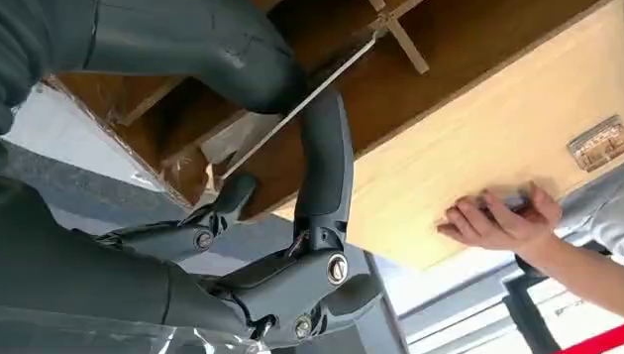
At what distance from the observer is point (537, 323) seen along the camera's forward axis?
306.6cm

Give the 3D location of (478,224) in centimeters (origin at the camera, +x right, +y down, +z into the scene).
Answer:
(20.3, 5.8, 52.4)

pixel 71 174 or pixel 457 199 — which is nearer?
pixel 457 199

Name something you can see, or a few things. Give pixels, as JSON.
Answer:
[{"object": "thin pale card", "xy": [300, 106]}]

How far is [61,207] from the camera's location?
1435 millimetres

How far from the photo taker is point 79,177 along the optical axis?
4.440 ft

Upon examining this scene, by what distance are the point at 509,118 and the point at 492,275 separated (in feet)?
10.043

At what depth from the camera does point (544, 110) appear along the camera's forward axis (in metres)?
0.417

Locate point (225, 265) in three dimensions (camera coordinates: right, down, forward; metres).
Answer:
(-0.407, 0.413, 2.004)

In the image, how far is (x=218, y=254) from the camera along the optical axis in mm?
1912

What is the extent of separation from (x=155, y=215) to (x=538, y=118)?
4.729 feet

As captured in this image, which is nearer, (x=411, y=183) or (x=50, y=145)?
(x=50, y=145)

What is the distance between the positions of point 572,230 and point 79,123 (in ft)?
3.173

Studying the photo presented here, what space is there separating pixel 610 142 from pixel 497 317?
332.4 cm

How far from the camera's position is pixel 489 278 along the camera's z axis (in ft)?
10.381

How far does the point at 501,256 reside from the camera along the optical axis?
2908 millimetres

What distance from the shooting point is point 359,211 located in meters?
0.473

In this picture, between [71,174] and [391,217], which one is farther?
[71,174]
